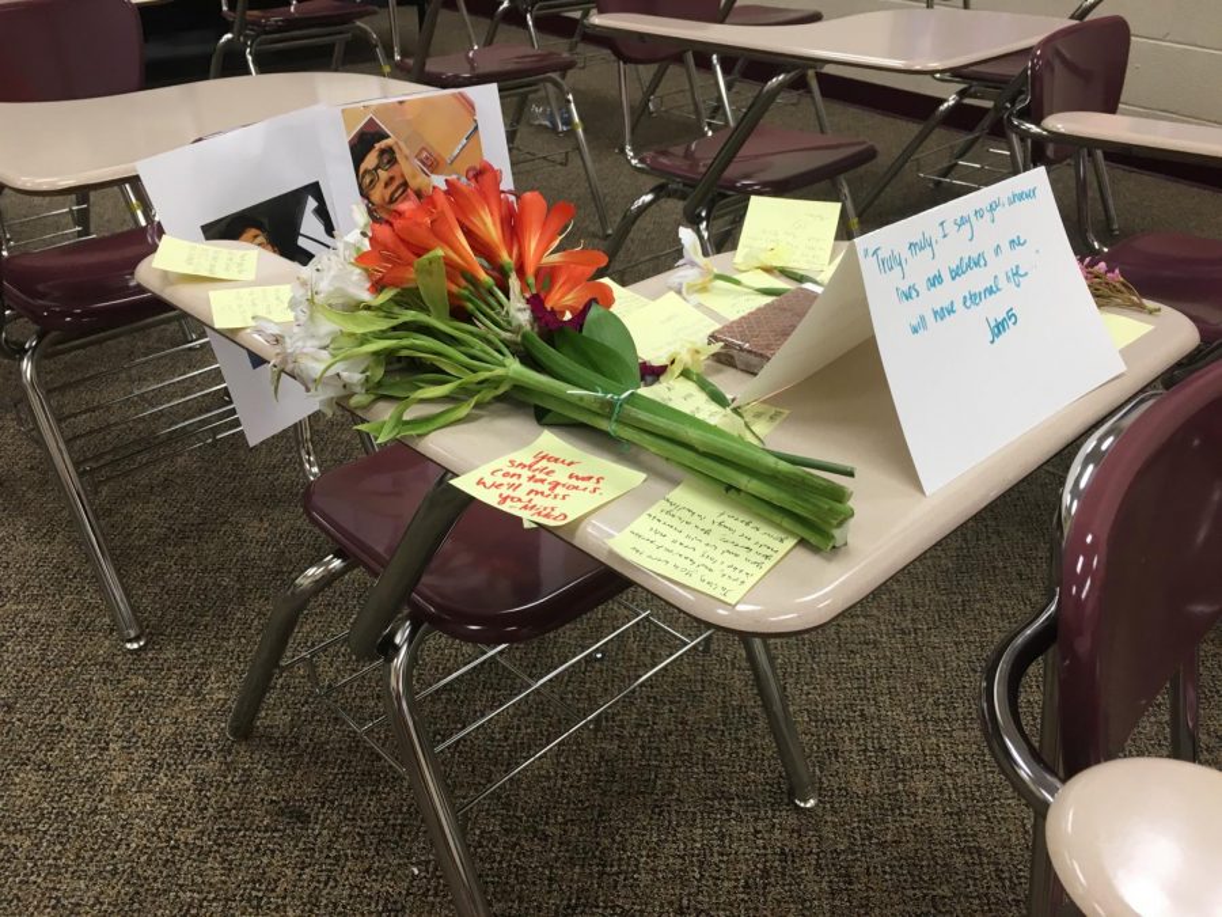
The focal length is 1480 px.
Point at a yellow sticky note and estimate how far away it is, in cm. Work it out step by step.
Position in the image: (549, 481)
Endpoints: (451, 482), (644, 478)
Span in the image = √((644 - 451)² + (482 - 478)²) = 193 px
Physical span ≈ 11.2 cm
Depth = focal length · physical span / span in the image = 1480 · 11.2 / 193 = 85.9 cm
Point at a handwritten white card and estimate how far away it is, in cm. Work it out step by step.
Position in the image: (961, 324)
Endpoints: (742, 389), (1086, 291)
Span in the image = √((1086 - 742)² + (389 - 291)²) = 358 px
Physical span ≈ 21.5 cm
Depth = focal length · physical span / span in the image = 1480 · 21.5 / 358 = 88.9 cm
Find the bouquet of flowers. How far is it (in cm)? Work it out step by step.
Position in the image: (519, 343)
Endpoints: (319, 257), (849, 493)
Span in the image = √((849 - 319)² + (493 - 257)²) = 580 px
Physical span ≈ 36.6 cm
Depth = focal length · physical span / span in the image = 1480 · 36.6 / 580 = 93.4 cm
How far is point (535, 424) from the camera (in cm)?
92.9
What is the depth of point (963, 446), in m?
0.860
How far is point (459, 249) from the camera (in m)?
0.934
